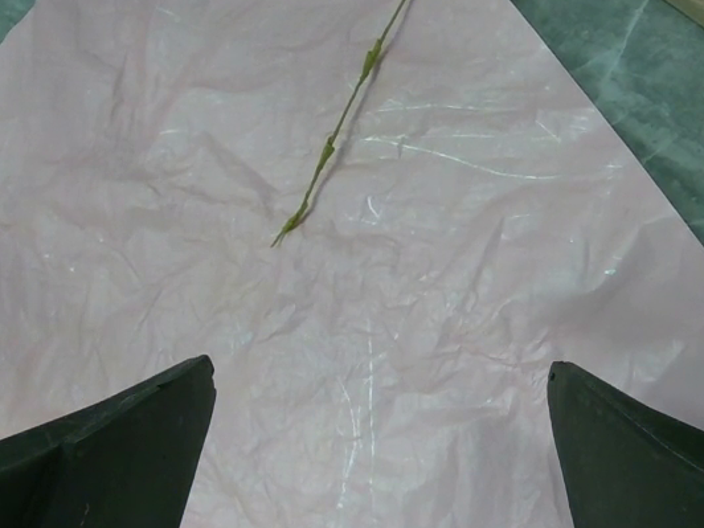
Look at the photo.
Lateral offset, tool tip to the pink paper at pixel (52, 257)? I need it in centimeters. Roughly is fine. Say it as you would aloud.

left: twenty-three centimetres

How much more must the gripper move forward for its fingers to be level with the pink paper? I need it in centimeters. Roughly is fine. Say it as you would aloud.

nineteen centimetres

